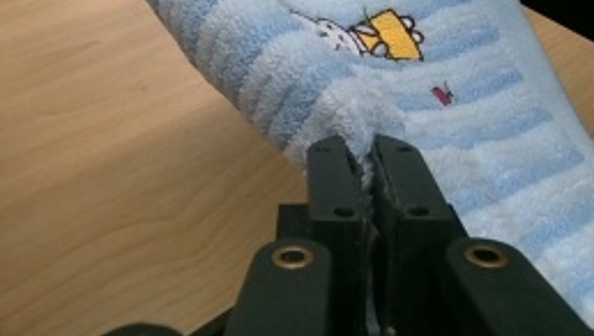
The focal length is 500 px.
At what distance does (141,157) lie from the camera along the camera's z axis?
0.280 metres

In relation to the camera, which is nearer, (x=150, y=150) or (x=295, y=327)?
(x=295, y=327)

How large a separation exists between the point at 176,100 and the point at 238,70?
0.191 m

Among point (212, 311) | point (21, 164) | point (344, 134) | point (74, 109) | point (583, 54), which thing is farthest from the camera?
point (583, 54)

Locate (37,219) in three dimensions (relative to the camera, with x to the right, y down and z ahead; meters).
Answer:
(-0.128, 0.025, 0.249)

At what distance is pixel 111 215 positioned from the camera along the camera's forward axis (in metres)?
0.254

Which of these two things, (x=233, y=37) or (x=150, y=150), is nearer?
(x=233, y=37)

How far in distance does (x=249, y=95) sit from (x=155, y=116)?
0.185 meters

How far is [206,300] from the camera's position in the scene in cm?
22.8

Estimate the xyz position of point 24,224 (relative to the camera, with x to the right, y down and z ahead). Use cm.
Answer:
(-13.3, 2.7, 24.7)

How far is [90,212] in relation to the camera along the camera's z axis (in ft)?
0.832

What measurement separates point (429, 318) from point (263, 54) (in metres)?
0.075

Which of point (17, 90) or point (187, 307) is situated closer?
point (187, 307)

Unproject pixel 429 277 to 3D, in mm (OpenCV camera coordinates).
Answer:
(21, 17, 80)

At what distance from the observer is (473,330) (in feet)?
0.205

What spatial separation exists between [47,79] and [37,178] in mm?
83

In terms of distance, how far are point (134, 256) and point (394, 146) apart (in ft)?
0.558

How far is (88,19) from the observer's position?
14.20 inches

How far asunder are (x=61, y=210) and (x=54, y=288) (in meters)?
0.044

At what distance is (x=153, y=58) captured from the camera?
0.337 meters

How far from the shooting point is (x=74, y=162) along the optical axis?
0.899ft

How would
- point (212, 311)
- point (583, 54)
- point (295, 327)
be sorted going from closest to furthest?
point (295, 327) < point (212, 311) < point (583, 54)

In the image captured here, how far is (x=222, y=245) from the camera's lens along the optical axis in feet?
0.810
